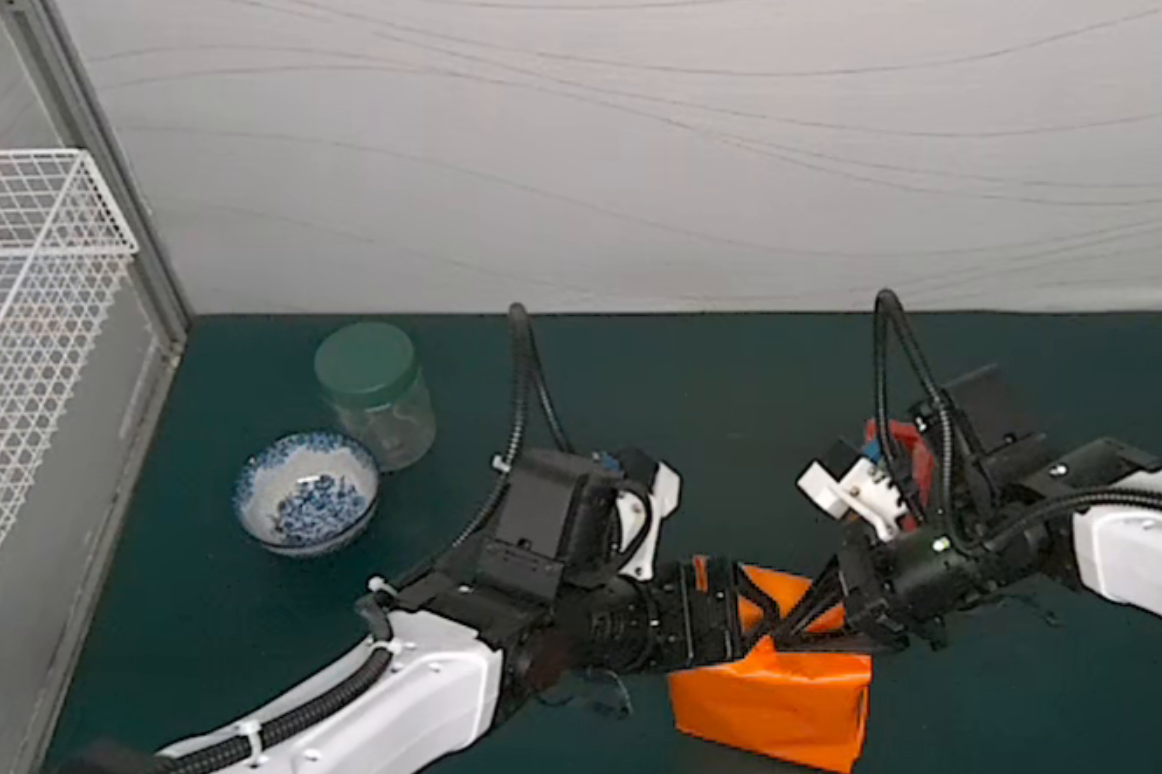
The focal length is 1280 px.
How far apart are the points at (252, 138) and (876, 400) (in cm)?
60.6
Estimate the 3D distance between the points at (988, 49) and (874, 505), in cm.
44.1
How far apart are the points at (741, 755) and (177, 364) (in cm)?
68.0
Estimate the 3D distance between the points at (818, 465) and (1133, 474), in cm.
24.8
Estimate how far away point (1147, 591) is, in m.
0.64
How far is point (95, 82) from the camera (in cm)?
106.9
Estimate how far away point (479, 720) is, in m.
0.63
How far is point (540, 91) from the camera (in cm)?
109.3
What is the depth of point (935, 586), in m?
0.79
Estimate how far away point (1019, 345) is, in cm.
120.9
